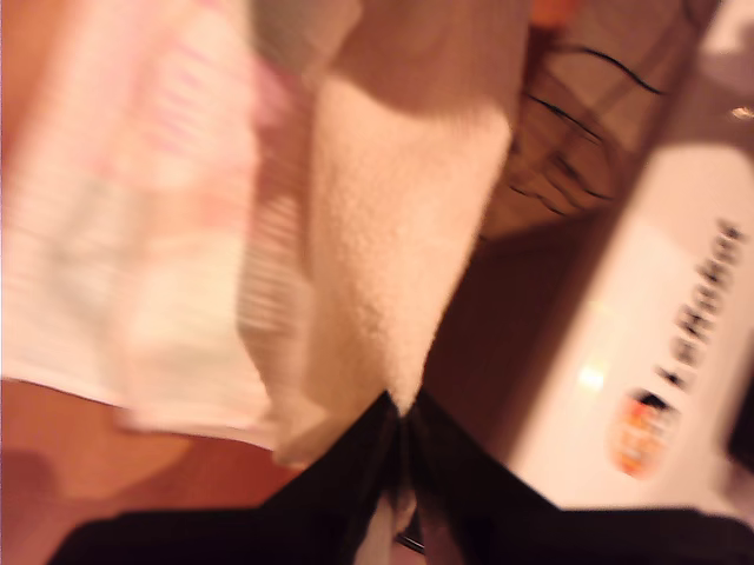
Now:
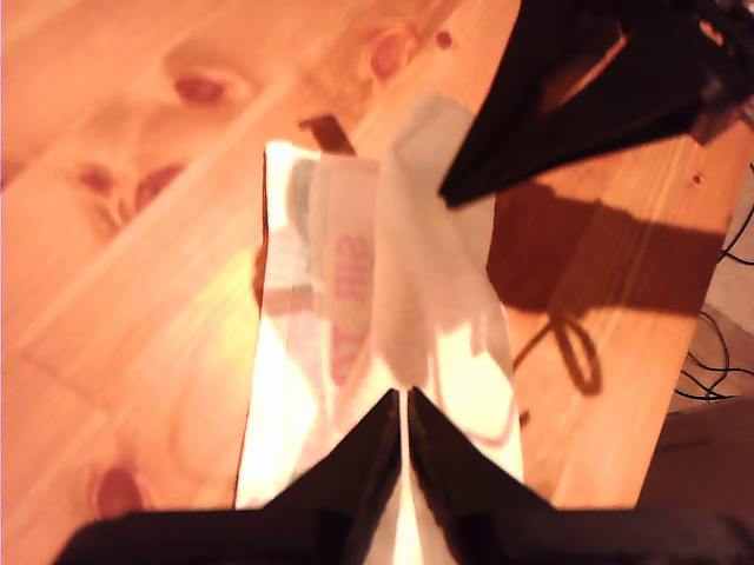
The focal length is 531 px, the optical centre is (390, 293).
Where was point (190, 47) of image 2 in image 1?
out of view
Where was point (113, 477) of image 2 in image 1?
out of view
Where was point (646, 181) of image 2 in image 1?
out of view
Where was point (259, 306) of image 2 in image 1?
out of view
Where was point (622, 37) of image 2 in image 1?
out of view
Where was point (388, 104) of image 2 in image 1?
out of view
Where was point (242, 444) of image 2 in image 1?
out of view
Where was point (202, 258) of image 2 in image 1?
out of view
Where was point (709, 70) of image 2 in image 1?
out of view
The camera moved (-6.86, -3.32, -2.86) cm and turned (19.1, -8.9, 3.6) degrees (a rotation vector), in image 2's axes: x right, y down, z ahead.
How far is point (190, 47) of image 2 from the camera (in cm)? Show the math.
Same point in image 1: out of view, so can't triangulate
Depth by eye ≈ 27.3 cm
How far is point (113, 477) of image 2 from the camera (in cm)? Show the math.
Same point in image 1: out of view, so can't triangulate
Depth by eye ≈ 20.7 cm
